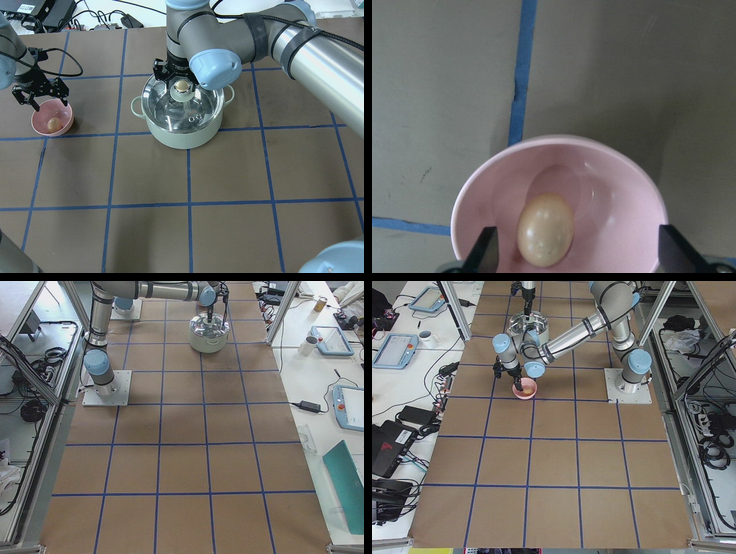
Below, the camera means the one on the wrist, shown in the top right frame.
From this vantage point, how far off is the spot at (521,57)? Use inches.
7.3 inches.
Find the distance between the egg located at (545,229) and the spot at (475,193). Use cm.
5.9 centimetres.
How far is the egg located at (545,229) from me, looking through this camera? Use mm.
193 millimetres.
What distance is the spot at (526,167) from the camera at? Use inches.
7.7 inches.
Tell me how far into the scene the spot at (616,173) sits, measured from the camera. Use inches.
7.0 inches.
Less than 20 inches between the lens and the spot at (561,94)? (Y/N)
Y.
